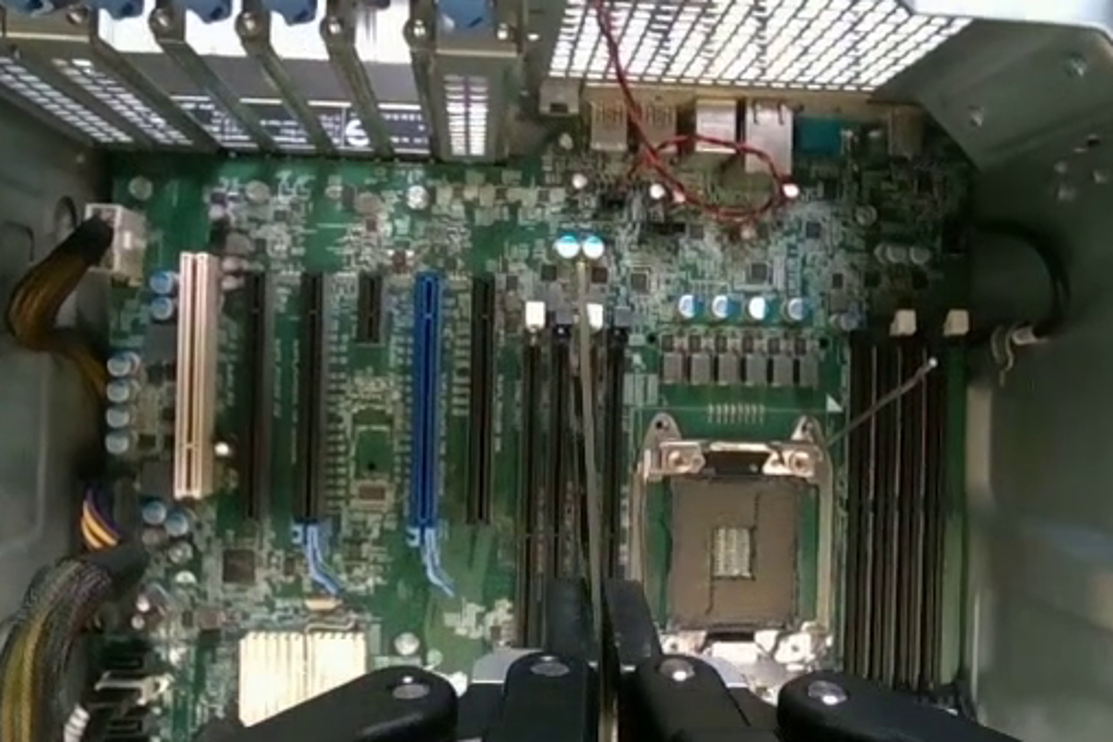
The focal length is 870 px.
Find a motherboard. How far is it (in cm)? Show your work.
Position in the image: (345, 414)
Endpoints: (111, 460), (861, 414)
Size in pixels = sqrt((861 - 111)^2 + (460 - 414)^2) = 751 px
Real size ≈ 28.1 cm
Distance = focal length * real size / size in pixels = 870 * 28.1 / 751 = 32.6 cm
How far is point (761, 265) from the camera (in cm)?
33.0
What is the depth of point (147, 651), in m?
0.31
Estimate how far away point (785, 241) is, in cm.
33.1
